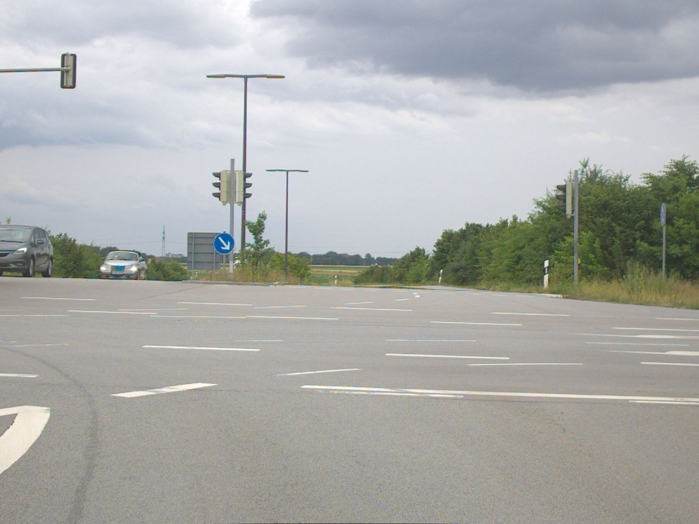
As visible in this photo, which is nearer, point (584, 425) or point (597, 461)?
point (597, 461)

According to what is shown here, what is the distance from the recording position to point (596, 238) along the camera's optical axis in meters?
48.6

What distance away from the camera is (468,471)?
382 inches

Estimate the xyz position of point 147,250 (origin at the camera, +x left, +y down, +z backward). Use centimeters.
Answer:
(903, -51, -6698)

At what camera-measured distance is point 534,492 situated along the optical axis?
8971 millimetres

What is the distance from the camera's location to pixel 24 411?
11749 mm

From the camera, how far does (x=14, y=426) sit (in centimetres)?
1089

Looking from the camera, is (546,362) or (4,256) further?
(4,256)

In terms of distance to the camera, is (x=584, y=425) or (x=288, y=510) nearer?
(x=288, y=510)

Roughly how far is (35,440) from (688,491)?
4412 millimetres

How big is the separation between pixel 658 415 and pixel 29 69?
33969 millimetres

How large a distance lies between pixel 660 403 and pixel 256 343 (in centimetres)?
662

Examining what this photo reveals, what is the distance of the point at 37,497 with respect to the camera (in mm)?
8383

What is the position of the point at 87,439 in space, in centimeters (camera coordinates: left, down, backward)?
(184, 124, -1047)

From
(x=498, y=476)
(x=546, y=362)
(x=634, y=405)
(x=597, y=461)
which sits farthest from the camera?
(x=546, y=362)

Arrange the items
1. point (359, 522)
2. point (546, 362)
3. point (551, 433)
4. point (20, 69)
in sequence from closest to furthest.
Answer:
1. point (359, 522)
2. point (551, 433)
3. point (546, 362)
4. point (20, 69)

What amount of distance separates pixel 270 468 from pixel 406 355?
848cm

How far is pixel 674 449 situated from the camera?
36.0 ft

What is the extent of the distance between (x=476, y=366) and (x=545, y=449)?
606cm

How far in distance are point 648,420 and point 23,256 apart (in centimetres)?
3446

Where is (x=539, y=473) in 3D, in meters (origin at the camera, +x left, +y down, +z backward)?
(-1.24, 1.37, -9.80)

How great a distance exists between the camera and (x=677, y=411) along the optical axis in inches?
520

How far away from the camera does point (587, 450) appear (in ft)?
35.5
